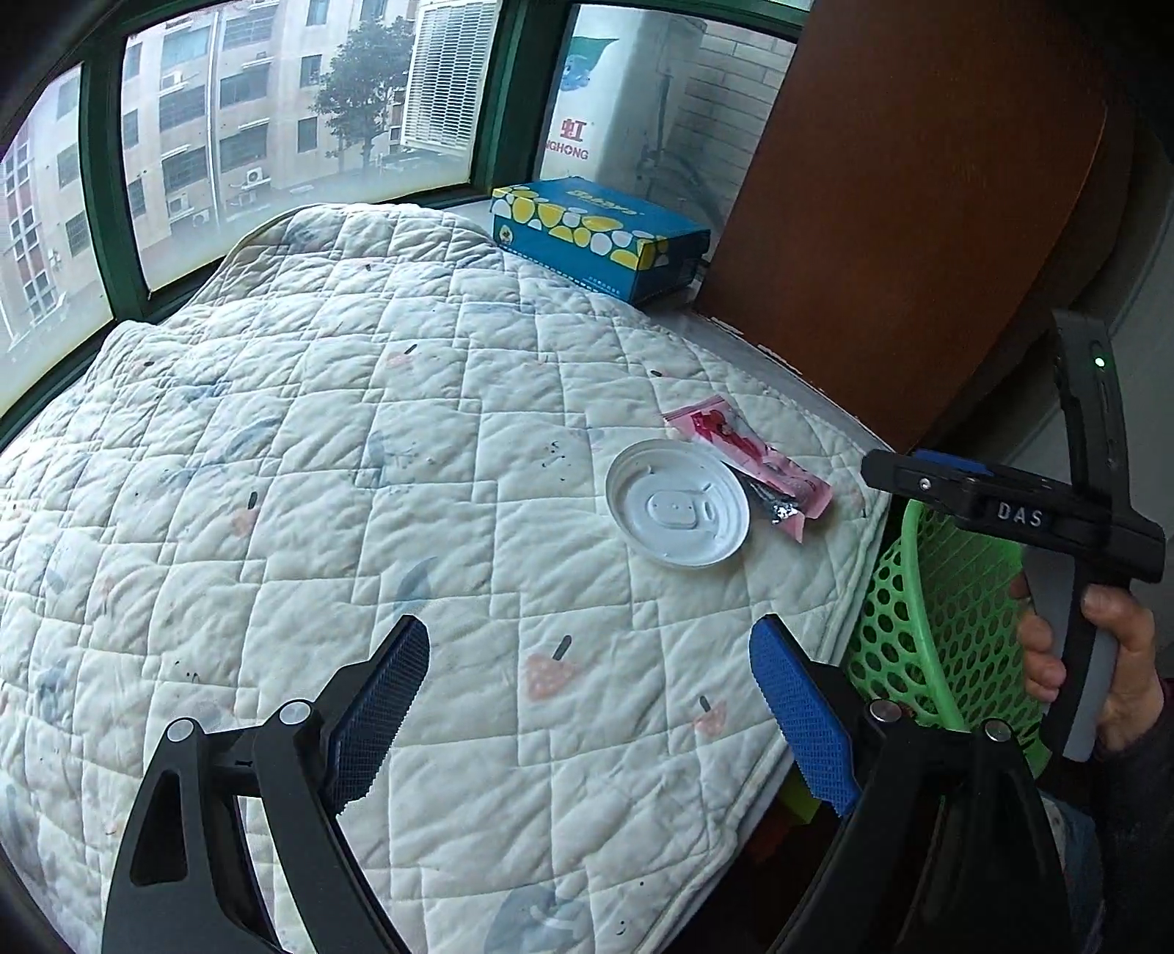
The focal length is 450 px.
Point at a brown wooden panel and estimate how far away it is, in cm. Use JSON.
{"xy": [918, 205], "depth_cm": 25.7}
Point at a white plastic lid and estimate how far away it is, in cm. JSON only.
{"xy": [676, 508], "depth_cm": 28.8}
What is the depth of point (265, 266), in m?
0.38
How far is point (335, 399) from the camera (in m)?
0.29
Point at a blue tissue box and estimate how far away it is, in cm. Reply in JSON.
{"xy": [597, 233], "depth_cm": 40.3}
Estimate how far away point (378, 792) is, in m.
0.16
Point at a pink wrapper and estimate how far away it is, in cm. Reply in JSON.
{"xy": [751, 462], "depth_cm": 29.3}
